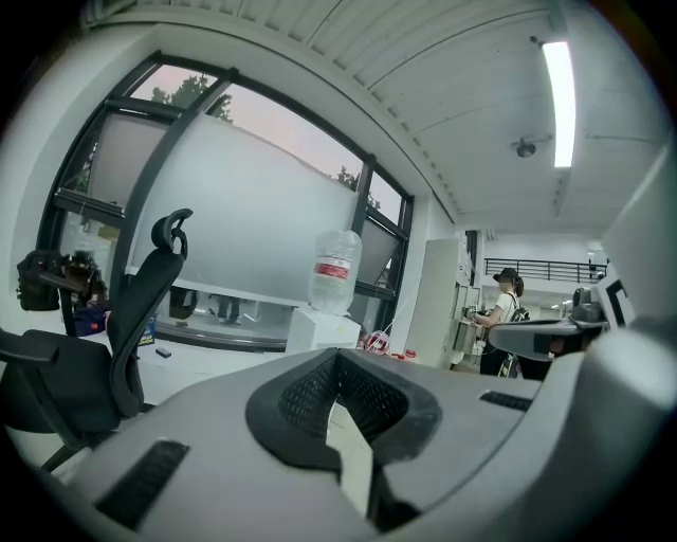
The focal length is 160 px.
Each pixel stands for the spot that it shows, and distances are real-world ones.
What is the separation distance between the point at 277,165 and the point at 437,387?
1467 millimetres

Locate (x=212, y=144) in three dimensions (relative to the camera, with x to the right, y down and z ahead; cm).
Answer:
(-89.5, -90.9, 79.2)

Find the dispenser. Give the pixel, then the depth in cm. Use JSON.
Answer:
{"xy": [321, 329], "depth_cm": 71.0}

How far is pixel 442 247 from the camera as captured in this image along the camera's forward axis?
1659mm

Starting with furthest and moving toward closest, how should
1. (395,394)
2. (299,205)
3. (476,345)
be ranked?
(476,345)
(299,205)
(395,394)

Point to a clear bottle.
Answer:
(333,271)

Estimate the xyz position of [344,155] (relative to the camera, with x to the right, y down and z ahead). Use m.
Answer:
(0.083, -1.239, 1.494)

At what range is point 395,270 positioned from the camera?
2.064 metres

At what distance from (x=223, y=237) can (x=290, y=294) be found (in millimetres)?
662

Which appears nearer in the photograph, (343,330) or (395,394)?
(395,394)

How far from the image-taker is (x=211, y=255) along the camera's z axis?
914mm

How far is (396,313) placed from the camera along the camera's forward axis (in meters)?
1.910

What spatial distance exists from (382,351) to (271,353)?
1.094m

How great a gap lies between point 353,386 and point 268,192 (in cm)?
131.5

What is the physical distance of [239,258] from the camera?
102.6cm

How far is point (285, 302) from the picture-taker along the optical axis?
1.247 meters

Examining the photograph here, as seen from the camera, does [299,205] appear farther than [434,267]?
No

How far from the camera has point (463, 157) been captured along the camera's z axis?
56.25 inches

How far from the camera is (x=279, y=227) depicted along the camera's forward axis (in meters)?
1.169
